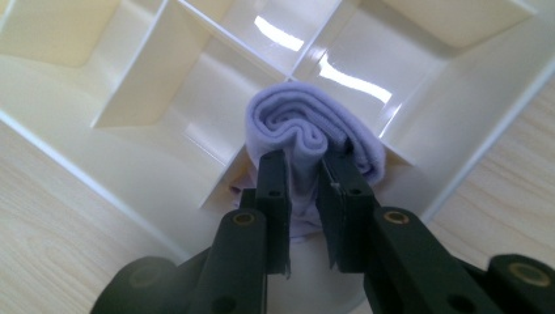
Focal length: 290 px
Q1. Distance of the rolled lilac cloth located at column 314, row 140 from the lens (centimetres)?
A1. ~9.2 cm

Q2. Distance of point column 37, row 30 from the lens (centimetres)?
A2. ~13.2 cm

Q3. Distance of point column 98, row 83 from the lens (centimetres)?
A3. ~16.5 cm

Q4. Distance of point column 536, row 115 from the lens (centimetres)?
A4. ~14.0 cm

